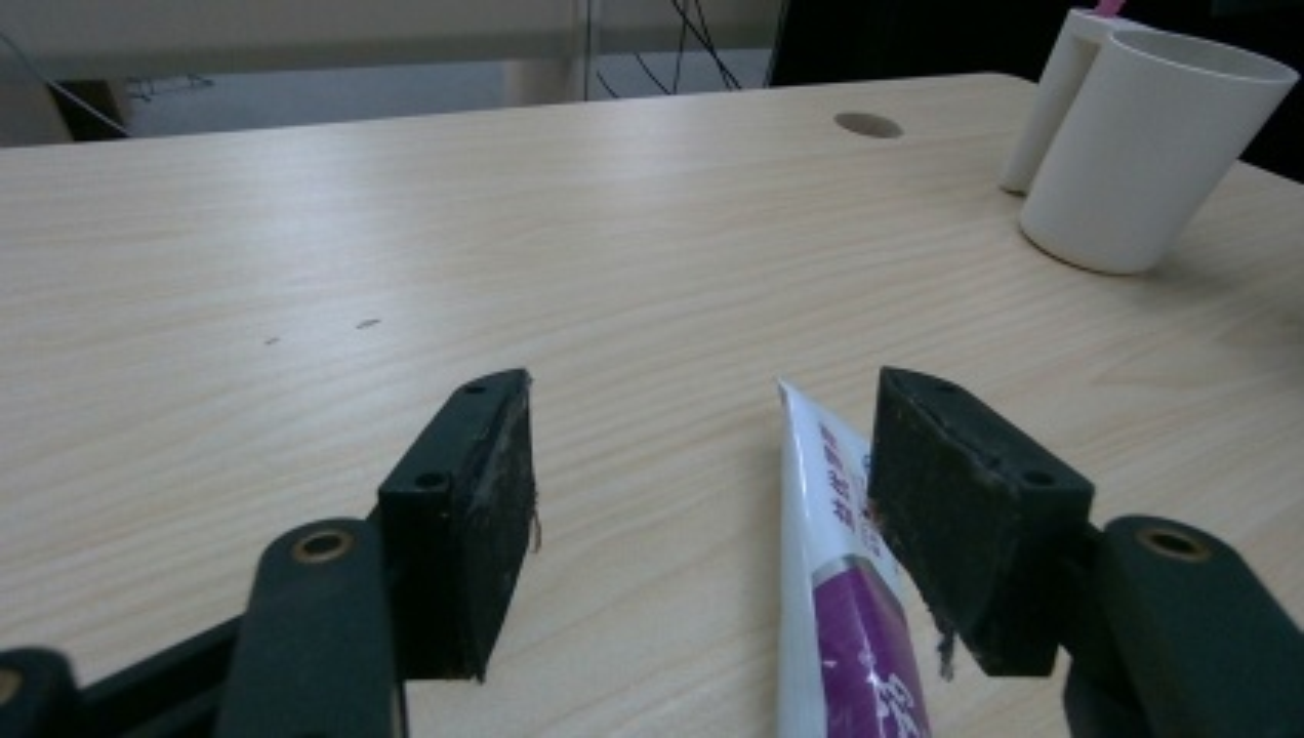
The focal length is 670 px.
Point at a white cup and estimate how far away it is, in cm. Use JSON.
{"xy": [1151, 109], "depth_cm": 28.6}
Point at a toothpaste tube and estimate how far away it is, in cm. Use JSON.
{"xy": [850, 674], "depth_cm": 13.3}
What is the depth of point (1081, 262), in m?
0.335
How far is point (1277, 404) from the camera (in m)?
0.267
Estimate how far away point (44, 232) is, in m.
0.272
